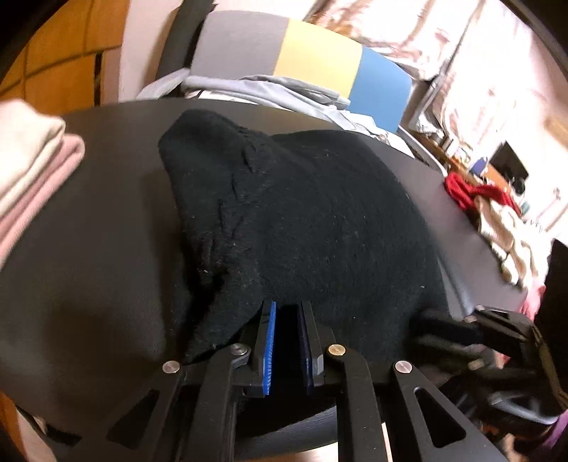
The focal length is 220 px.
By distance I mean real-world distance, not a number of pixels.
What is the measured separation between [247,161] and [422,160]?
3.656 feet

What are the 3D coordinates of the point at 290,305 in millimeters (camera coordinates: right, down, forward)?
(4, 31, 118)

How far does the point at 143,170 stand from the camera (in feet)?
0.581

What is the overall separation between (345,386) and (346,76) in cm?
115.1

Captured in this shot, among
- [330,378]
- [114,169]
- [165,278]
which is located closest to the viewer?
[330,378]

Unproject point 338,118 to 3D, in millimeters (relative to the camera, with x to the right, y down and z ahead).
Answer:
(219, -520, 748)

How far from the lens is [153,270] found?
0.407 ft

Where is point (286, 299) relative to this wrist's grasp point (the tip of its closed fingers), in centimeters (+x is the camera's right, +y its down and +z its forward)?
(0.2, -0.8, -1.3)

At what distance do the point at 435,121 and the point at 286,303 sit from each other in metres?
1.693

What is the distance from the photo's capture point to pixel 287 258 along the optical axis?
0.120 m

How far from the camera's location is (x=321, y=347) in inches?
2.96

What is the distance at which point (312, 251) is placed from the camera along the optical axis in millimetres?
126

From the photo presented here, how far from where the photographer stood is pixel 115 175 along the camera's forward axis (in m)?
0.163

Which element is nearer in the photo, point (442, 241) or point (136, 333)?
point (136, 333)

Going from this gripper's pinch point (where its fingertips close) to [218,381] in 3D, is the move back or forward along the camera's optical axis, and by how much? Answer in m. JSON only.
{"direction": "back", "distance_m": 0.074}

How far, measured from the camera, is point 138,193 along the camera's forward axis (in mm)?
158

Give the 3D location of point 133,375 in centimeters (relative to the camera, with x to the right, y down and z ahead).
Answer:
(-8.0, 6.7, 8.2)

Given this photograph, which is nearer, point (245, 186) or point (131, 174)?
point (245, 186)

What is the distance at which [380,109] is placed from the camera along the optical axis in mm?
898

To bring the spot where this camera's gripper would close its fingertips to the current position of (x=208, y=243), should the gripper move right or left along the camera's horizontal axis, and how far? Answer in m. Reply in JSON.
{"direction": "left", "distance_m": 0.037}

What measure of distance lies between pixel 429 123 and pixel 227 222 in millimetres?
1644

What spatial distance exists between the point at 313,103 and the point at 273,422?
937mm

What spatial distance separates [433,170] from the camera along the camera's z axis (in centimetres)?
56.8

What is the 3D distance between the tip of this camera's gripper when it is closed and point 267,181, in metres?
0.080

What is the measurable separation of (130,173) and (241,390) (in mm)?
213

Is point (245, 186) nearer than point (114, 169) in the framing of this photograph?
Yes

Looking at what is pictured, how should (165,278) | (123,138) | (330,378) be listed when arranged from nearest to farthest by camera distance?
(330,378)
(165,278)
(123,138)
